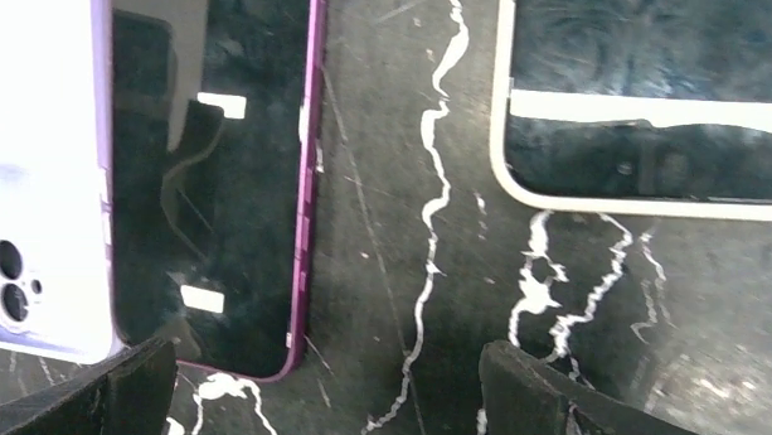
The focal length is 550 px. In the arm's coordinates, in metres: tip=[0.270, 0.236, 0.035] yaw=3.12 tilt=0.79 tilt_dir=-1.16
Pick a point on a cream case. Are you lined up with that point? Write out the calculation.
Cream case: at (689, 93)
Spot straight below the gripper: (352, 335)
Error right in the image ≈ 0.083 m
Error up in the image ≈ 0.064 m
Image right, in the arm's axes = (cos(yaw), sin(yaw)) = (cos(3.12), sin(3.12)) = (-1.000, 0.022)
Image up, in the arm's axes = (-sin(yaw), cos(yaw)) = (-0.022, -1.000)
Move = error right * image right + error up * image up = 0.083 * (-1.000, 0.022) + 0.064 * (-0.022, -1.000) = (-0.084, -0.062) m
Goal = tip + move = (0.270, 0.236) + (-0.084, -0.062) = (0.186, 0.174) m
Distance to move = sqrt((-0.084)^2 + (-0.062)^2) = 0.104 m
Lined up (within 0.02 m)? 0.104 >= 0.02, so no
